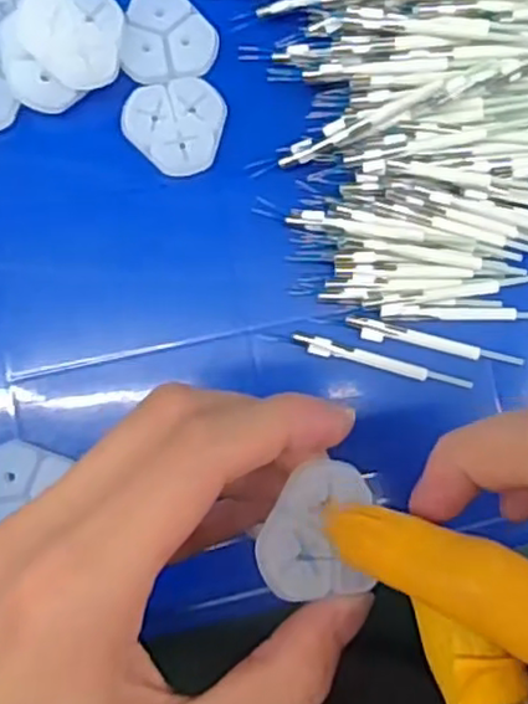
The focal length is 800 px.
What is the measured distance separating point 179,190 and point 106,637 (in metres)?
0.177

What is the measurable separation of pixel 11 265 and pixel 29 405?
0.172 ft

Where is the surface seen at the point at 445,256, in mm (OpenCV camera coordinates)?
(67, -35, 288)

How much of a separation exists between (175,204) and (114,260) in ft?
0.102

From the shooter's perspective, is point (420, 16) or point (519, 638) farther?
point (420, 16)

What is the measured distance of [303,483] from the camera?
21.4cm

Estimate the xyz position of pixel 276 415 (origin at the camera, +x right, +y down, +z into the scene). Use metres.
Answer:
(0.003, 0.015, 0.192)

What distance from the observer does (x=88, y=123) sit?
0.305 meters

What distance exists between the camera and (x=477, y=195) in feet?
0.947

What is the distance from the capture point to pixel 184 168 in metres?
0.294

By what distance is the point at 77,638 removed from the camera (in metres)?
0.172

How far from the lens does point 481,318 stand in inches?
11.75

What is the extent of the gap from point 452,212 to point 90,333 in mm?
141

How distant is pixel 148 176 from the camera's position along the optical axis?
0.994ft

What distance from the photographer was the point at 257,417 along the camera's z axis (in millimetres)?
190

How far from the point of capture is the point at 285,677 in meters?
0.202

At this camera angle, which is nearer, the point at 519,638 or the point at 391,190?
the point at 519,638

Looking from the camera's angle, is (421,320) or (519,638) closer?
(519,638)

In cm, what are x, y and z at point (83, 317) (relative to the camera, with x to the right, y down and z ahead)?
(-6.6, -1.3, 30.1)

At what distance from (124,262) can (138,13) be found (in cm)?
9.3

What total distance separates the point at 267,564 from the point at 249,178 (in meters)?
0.151
